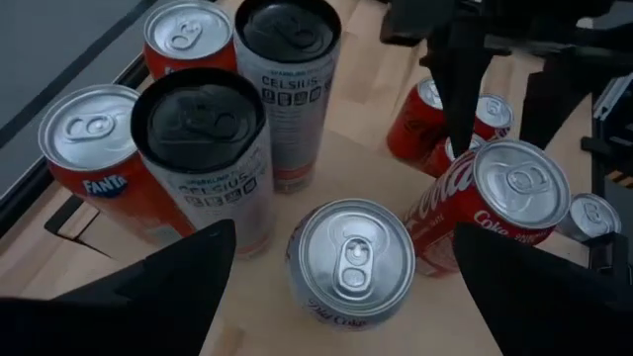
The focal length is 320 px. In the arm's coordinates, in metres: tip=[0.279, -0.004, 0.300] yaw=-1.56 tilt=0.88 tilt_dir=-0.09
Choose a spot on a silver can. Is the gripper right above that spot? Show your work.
Silver can: at (348, 259)
Going straight down, the gripper lands at: (330, 267)
Offset right in the image: about 0.009 m
Offset up in the image: about 0.004 m
Image right, in the arm's axes = (cos(yaw), sin(yaw)) = (cos(-1.56), sin(-1.56)) = (0.011, -1.000)
Image up, in the arm's axes = (-sin(yaw), cos(yaw)) = (1.000, 0.011)
Move = offset right * image right + offset up * image up = 0.009 * (0.011, -1.000) + 0.004 * (1.000, 0.011) = (0.004, -0.009) m
Goal = tip + move = (0.279, -0.004) + (0.004, -0.009) = (0.283, -0.013) m
Length of the move = sqrt(0.004^2 + (-0.009)^2) = 0.010 m
Lined up (within 0.02 m)? 0.010 < 0.02, so yes
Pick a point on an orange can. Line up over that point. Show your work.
Orange can: at (94, 157)
Going straight down, the gripper lands at: (330, 267)
Offset right in the image: about -0.117 m
Offset up in the image: about 0.049 m
Image right, in the arm's axes = (cos(yaw), sin(yaw)) = (cos(-1.56), sin(-1.56)) = (0.011, -1.000)
Image up, in the arm's axes = (-sin(yaw), cos(yaw)) = (1.000, 0.011)
Move = offset right * image right + offset up * image up = -0.117 * (0.011, -1.000) + 0.049 * (1.000, 0.011) = (0.048, 0.118) m
Goal = tip + move = (0.279, -0.004) + (0.048, 0.118) = (0.327, 0.114) m
Length of the move = sqrt(0.048^2 + 0.118^2) = 0.127 m
Lined up before moving (within 0.02 m)? 0.127 >= 0.02, so no
